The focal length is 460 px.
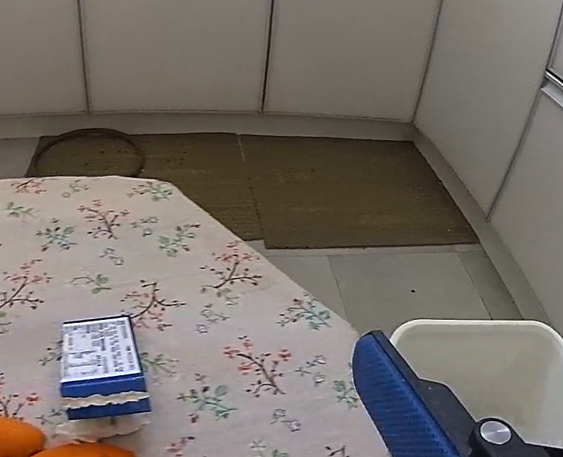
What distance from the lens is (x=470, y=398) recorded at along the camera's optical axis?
0.483 meters

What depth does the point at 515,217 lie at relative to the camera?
774mm

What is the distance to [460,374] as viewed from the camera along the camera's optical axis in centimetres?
45.2

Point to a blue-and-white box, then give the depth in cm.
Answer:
(102,358), 29.2 cm

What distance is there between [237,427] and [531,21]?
30.79 inches

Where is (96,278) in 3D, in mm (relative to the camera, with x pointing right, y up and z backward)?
(-163, -46, -380)

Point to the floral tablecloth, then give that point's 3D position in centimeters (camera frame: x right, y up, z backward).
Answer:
(39, 262), at (-22.1, -3.3, -37.7)

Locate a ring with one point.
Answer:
[87,163]

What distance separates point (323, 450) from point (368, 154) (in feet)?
3.019

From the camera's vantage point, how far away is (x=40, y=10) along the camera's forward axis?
763 millimetres

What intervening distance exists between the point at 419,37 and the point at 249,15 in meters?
0.410

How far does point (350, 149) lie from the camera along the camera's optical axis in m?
1.139

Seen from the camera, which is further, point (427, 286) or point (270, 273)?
point (427, 286)

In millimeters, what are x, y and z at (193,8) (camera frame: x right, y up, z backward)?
(-162, 451, -845)

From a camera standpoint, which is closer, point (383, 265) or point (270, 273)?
point (270, 273)

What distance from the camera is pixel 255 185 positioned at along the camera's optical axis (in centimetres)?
97.2

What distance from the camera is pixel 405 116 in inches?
44.39

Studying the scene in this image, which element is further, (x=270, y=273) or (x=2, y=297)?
(x=270, y=273)

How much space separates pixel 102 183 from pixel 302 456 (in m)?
0.354

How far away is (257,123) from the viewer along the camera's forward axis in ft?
3.555
